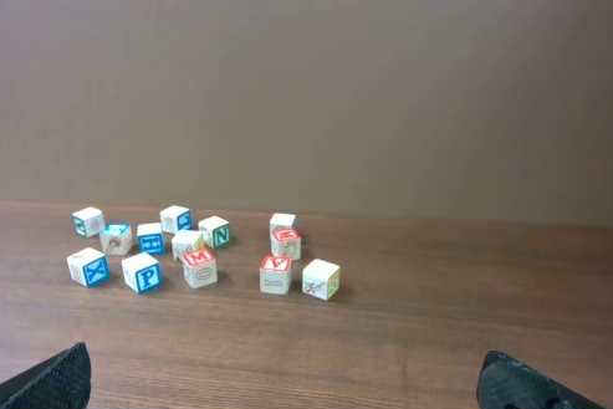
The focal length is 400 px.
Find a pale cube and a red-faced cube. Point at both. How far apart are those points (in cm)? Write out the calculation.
Pale cube: pixel (276, 265), depth ≈ 43.9 cm
Red-faced cube: pixel (198, 260), depth ≈ 44.6 cm
Difference across the image ≈ 8.7 cm
Depth difference = 44.6 − 43.9 = 0.7 cm
Straight-line distance = √(difference across the image² + depth difference²) = √(8.7² + 0.7²) = 8.7 cm
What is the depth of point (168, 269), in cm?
48.7
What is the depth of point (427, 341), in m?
0.373
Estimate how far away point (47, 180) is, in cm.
66.5
